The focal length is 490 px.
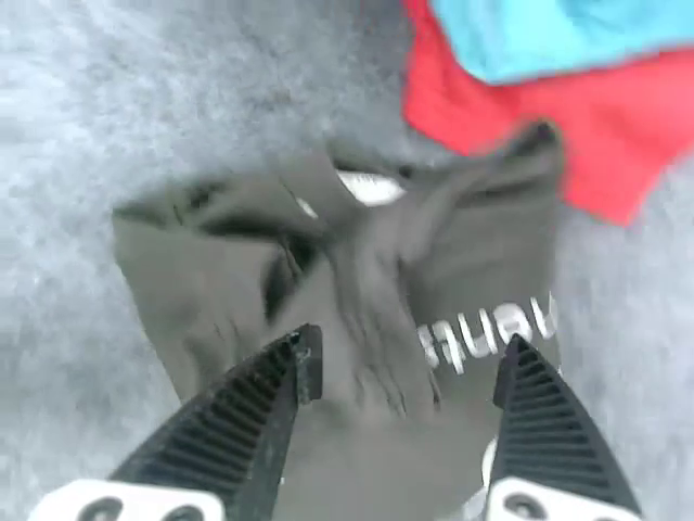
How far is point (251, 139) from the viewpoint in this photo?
0.184 m

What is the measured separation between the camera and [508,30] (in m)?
0.142

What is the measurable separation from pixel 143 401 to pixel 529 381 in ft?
0.531

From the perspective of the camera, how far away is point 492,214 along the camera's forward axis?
16.2 centimetres

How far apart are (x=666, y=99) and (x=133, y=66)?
7.30 inches

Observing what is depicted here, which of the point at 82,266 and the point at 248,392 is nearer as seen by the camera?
the point at 248,392

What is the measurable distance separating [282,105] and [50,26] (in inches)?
3.26

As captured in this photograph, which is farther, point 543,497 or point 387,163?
point 387,163

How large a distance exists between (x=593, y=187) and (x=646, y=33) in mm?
61

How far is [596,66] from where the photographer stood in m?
0.162

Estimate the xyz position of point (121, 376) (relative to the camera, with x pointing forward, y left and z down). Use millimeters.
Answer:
(200, 96, 47)

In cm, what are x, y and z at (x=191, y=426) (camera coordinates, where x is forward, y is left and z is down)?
(9.0, 3.0, 3.0)

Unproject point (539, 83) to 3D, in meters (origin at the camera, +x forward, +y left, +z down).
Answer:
(0.169, -0.063, -0.061)

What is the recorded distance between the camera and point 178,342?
182 mm

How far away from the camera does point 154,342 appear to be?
185mm

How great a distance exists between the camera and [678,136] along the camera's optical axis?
173 mm

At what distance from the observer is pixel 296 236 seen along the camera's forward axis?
0.558ft

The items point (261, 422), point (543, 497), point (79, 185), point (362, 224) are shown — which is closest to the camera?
point (543, 497)

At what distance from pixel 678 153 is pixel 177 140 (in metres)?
0.183

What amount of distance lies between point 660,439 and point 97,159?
0.908 feet

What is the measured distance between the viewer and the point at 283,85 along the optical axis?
181 millimetres

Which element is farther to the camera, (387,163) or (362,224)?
(387,163)

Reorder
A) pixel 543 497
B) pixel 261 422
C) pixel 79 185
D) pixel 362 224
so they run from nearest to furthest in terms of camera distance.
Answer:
pixel 543 497, pixel 261 422, pixel 362 224, pixel 79 185
